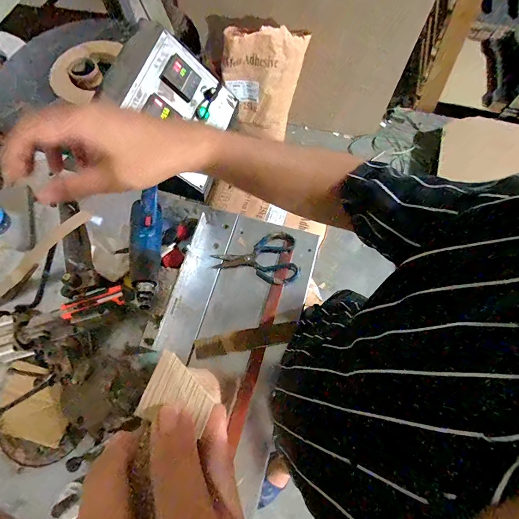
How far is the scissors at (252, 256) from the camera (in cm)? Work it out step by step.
Edges: (211, 256), (295, 242)
True span across the view ≈ 21.6 cm
Span in the image = √((295 - 211)² + (256 - 242)²) = 85 px
Focal length ≈ 310 px
Distance from the camera = focal length × true span / span in the image = 310 × 21.6 / 85 = 78.8 cm
